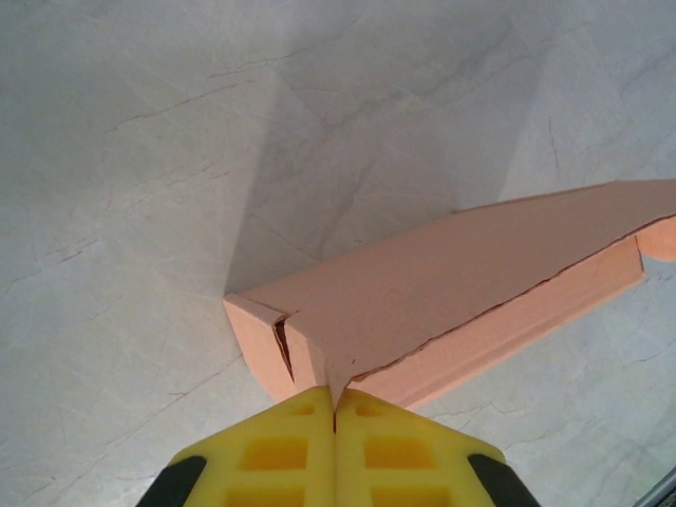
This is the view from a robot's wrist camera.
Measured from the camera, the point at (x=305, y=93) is 8.4 in away.
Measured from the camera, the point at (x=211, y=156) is 7.7 in away.
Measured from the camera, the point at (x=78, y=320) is 7.0 in away.
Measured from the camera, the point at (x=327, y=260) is 8.6 in away.
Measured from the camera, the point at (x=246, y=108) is 7.9 in away.
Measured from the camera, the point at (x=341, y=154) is 8.8 in away.
